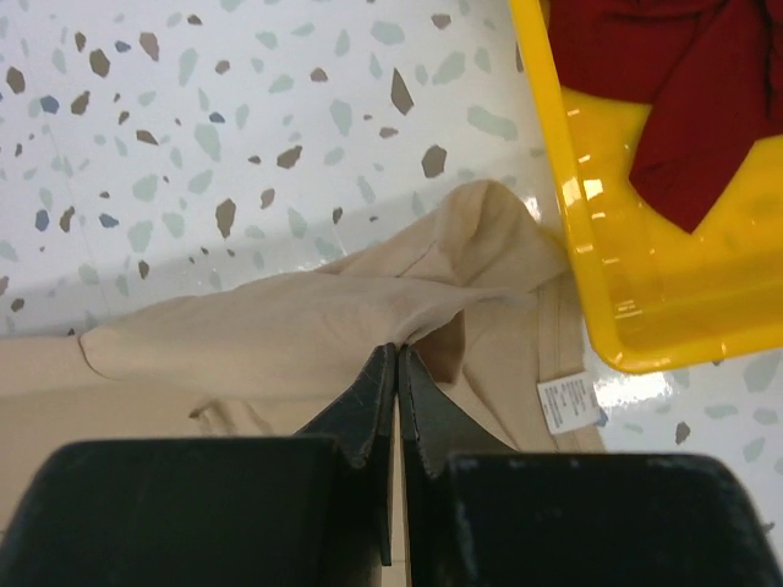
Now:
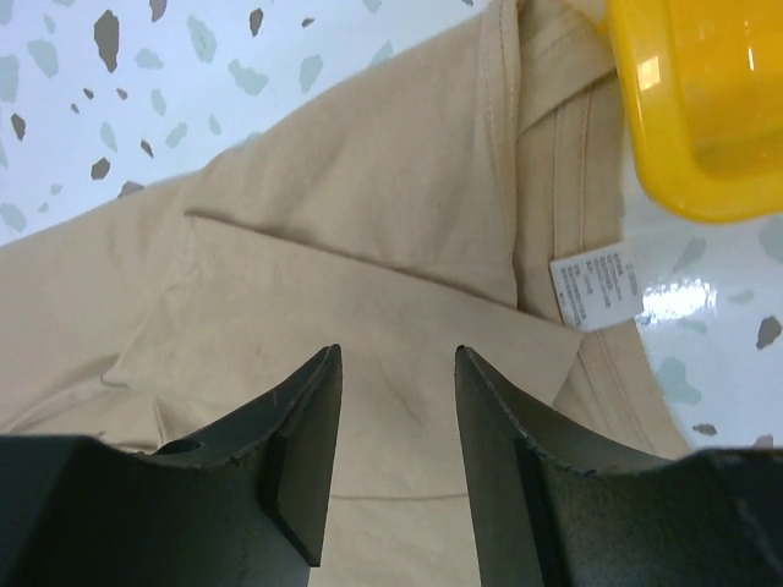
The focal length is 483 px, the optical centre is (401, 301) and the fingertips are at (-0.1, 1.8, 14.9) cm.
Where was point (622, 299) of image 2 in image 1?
[585, 410]
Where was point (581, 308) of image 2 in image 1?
[559, 416]
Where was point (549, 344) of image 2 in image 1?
[538, 440]
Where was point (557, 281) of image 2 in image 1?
[542, 397]
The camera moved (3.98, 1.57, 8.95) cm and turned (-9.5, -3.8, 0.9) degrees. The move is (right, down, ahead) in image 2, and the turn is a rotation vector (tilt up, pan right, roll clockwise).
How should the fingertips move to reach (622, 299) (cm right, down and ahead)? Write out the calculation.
In image 1: (585, 410)
Lens distortion: small
With the camera's turn undone = (585, 410) rotated by (9.5, 3.8, -0.9) degrees = (619, 327)
Shift in y = 327 - 299 = 28 px
Pixels from centre = 327 - 301 = 26 px
Depth = (focal length * move down - pixels from centre * move ahead) / shift = (483 * 1.57 - 26 * 8.95) / 28 = (758.31 - 232.7) / 28 = 525.61 / 28 = 18.8 cm
Right of the camera = (x - centre x) * depth / focal length = (622 - 401) * 18.8 / 483 = 8.6 cm
Down from the camera = (y - centre y) * depth / focal length = (299 - 301) * 18.8 / 483 = -0.1 cm
Offset = (right, down, depth) - fingertips = (8.6, -0.1, 18.8) - (-0.1, 1.8, 14.9) = (8.7, -1.9, 3.9) cm
Between the fingers? no
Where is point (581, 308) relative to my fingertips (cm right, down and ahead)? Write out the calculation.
In image 1: (559, 416)
Lens distortion: small
With the camera's turn undone = (559, 416) rotated by (9.5, 3.8, -0.9) degrees = (592, 333)
Shift in y = 333 - 308 = 25 px
Pixels from centre = 333 - 301 = 32 px
Depth = (focal length * move down - pixels from centre * move ahead) / shift = (483 * 1.57 - 32 * 8.95) / 25 = (758.31 - 286.4) / 25 = 471.91 / 25 = 18.9 cm
Right of the camera = (x - centre x) * depth / focal length = (581 - 401) * 18.9 / 483 = 7.0 cm
Down from the camera = (y - centre y) * depth / focal length = (308 - 301) * 18.9 / 483 = 0.3 cm
Offset = (right, down, depth) - fingertips = (7.0, 0.3, 18.9) - (-0.1, 1.8, 14.9) = (7.1, -1.5, 4.0) cm
Between the fingers? no
